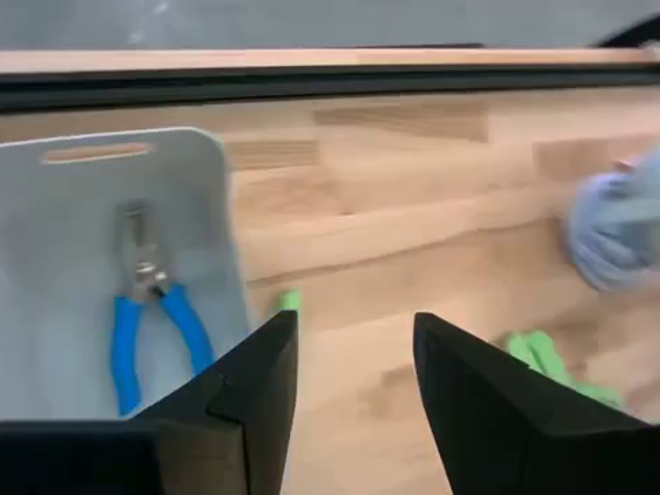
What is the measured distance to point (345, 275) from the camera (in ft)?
1.164

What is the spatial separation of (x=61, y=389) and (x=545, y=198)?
435 millimetres

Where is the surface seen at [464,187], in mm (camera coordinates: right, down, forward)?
(120, -53, 403)

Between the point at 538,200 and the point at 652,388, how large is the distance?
0.241 m

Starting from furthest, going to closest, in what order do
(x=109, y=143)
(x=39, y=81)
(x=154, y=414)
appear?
(x=39, y=81) → (x=109, y=143) → (x=154, y=414)

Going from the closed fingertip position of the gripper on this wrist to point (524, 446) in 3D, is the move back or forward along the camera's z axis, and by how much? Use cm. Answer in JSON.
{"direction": "back", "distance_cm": 4.9}

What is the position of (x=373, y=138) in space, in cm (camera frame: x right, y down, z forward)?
(3.6, -9.1, 37.3)

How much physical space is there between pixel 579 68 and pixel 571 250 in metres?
0.180

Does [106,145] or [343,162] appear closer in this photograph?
[106,145]

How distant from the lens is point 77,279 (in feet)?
0.926

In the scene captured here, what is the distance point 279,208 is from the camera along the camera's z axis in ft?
1.114

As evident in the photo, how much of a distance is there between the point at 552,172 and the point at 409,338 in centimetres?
22.5

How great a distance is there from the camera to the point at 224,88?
1.054 ft

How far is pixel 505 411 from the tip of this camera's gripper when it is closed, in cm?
4.9

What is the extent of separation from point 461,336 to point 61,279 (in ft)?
0.898

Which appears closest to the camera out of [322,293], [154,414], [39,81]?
[154,414]

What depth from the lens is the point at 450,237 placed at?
394mm

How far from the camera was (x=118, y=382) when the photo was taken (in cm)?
28.0

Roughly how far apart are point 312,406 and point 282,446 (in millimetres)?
265

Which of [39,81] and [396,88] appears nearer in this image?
[39,81]

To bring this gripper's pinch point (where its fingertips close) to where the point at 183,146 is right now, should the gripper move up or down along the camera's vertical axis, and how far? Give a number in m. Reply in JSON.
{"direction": "up", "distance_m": 0.080}

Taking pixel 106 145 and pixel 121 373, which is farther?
pixel 121 373

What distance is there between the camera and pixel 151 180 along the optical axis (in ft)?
0.942

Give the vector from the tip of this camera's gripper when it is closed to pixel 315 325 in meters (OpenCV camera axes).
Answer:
(-0.018, 0.040, 0.233)

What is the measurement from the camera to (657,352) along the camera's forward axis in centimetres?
47.9

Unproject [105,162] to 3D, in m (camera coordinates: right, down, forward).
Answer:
(-0.130, -0.049, 0.253)

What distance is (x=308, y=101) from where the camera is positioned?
355 mm
